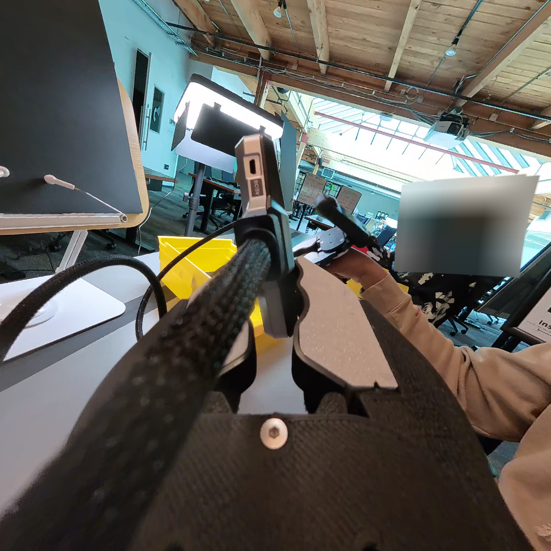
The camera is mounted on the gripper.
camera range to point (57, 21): 0.29 m.
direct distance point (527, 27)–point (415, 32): 1.23 m.
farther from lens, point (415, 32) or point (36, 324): Point (415, 32).
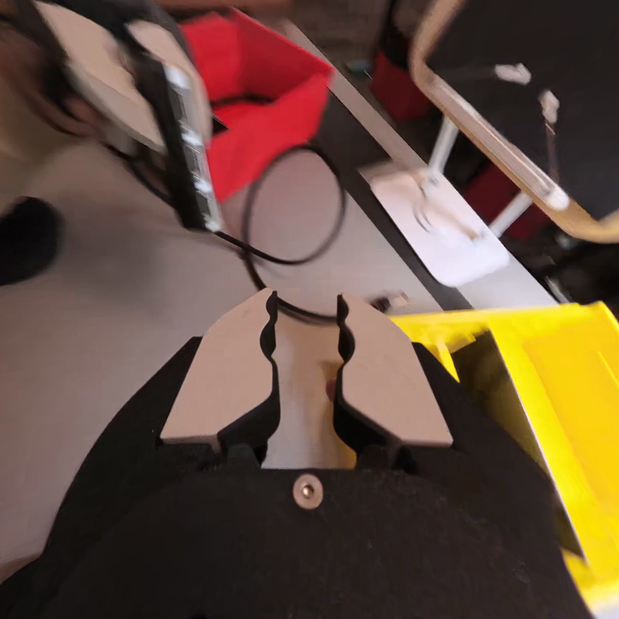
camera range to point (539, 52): 0.26 m.
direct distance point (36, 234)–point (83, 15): 0.26 m.
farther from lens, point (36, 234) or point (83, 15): Point (36, 234).
